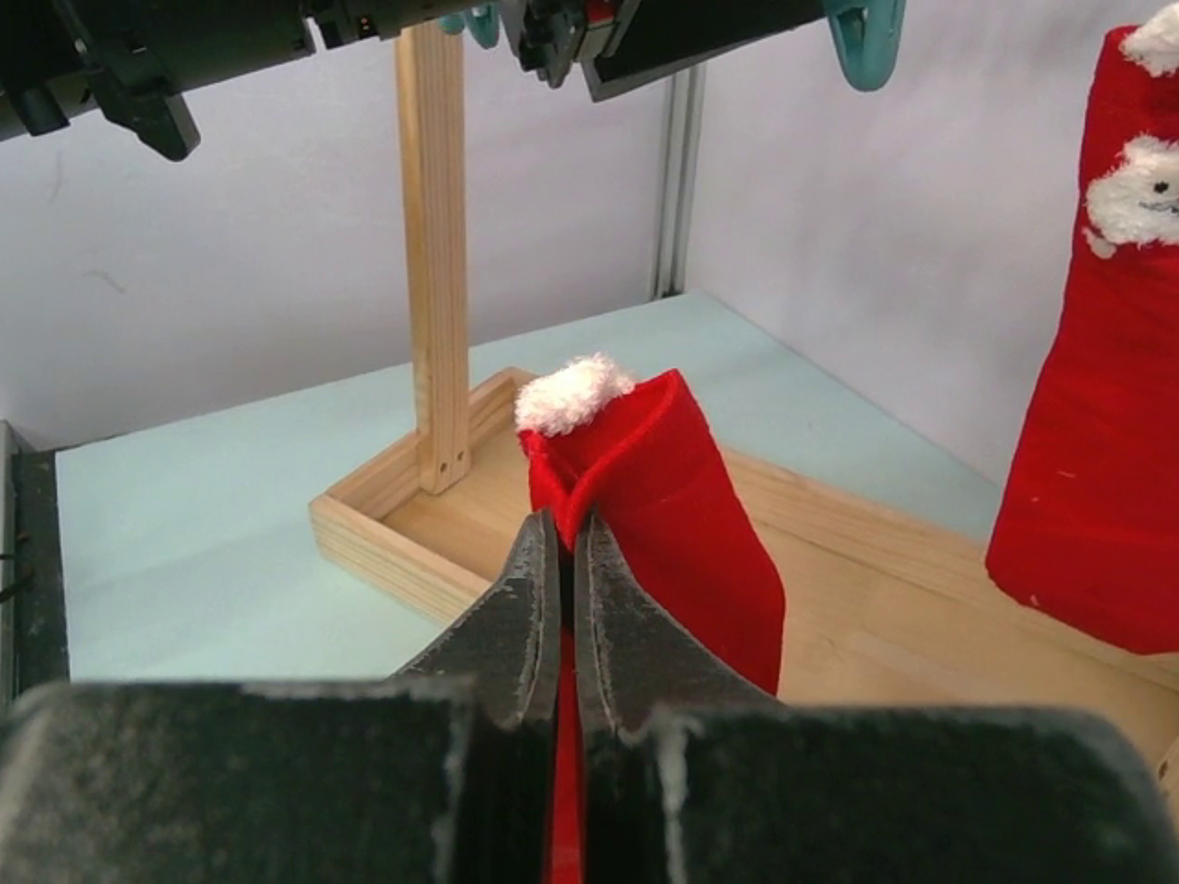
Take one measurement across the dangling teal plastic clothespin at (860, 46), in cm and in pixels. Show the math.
Real size ≈ 1.7 cm
Edge pixels: (835, 46), (898, 46)
Apparent size = 898 - 835 = 63 px
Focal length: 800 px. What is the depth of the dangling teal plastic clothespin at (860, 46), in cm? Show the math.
Depth = focal length × real size / apparent size = 800 × 1.7 / 63 = 21.6 cm
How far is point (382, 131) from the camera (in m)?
0.76
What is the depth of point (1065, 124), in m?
0.55
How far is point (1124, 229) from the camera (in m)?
0.22
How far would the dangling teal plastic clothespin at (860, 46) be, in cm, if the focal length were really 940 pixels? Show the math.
Depth = focal length × real size / apparent size = 940 × 1.7 / 63 = 25.4 cm
